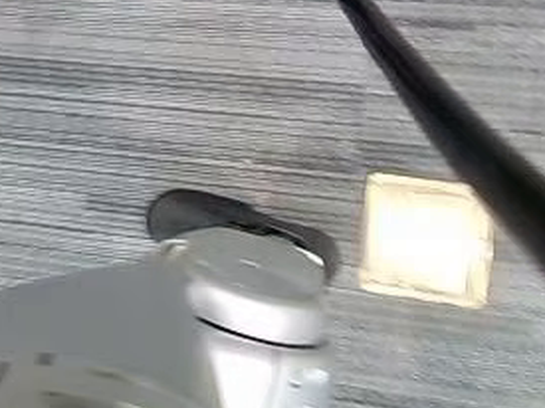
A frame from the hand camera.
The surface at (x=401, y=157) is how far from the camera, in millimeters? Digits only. 587
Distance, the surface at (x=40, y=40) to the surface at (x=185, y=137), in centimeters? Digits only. 16.9
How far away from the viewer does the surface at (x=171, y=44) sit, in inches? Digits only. 22.1
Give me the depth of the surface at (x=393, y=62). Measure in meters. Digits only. 0.100
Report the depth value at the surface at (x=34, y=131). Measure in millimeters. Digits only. 573
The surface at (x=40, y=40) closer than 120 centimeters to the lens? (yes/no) Yes
